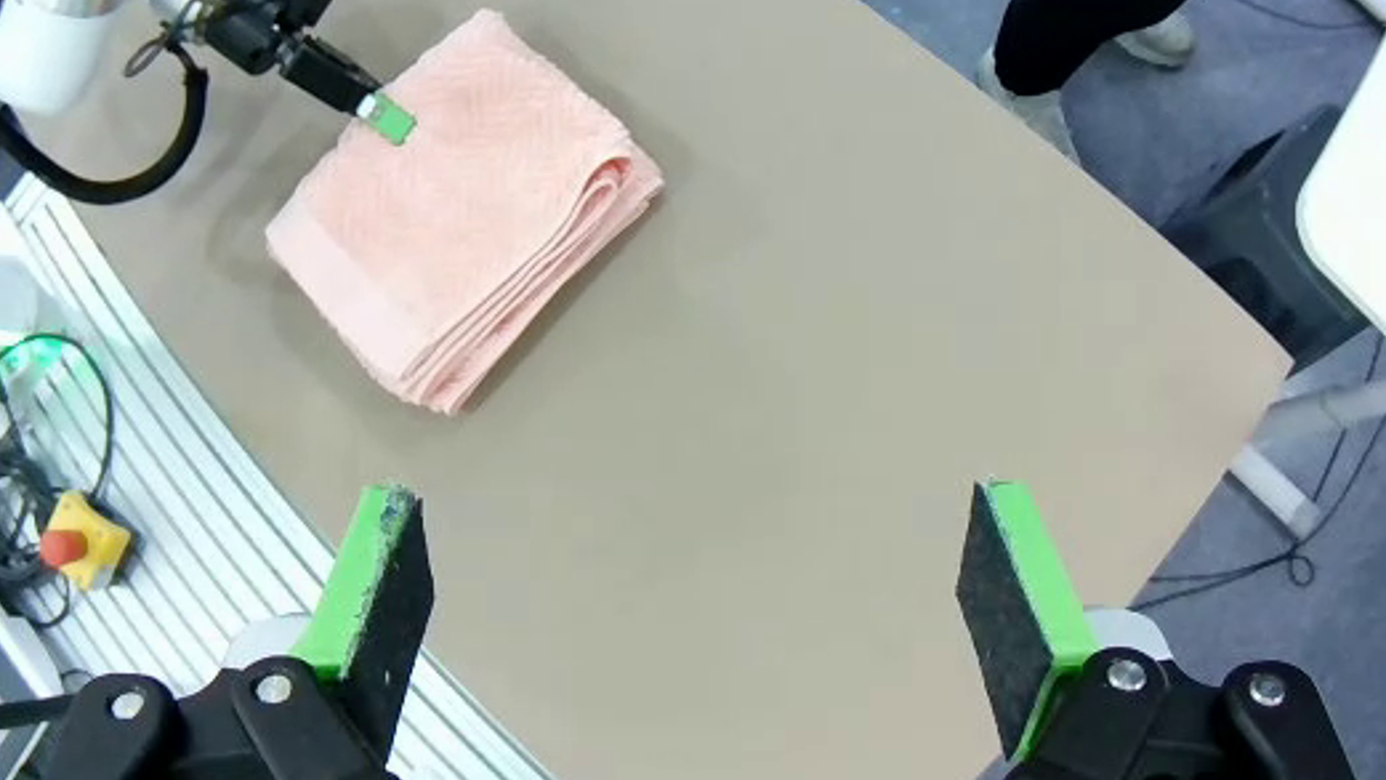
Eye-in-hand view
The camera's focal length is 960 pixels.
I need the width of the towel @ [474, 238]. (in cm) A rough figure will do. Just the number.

25

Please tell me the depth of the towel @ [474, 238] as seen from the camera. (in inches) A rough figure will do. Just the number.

27

